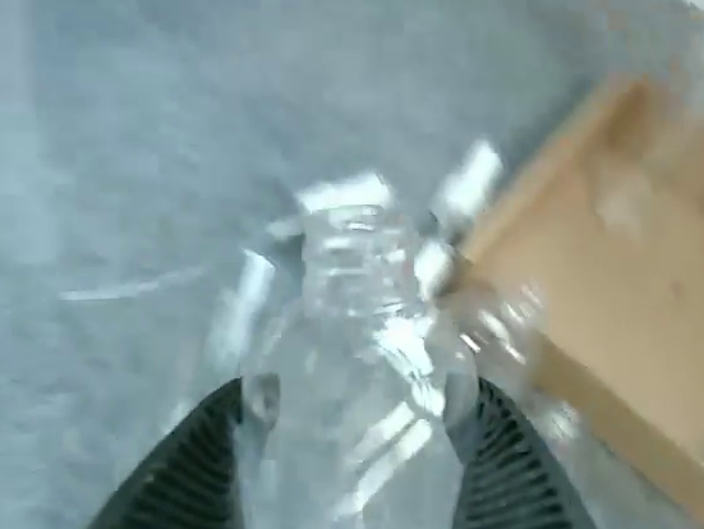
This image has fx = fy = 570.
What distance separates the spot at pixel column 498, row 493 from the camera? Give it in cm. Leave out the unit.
9.0
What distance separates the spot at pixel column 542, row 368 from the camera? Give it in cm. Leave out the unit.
23.0
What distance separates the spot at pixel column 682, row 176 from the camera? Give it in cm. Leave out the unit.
29.9
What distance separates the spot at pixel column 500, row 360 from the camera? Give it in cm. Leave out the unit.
22.1
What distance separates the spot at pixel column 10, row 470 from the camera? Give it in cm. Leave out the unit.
21.1
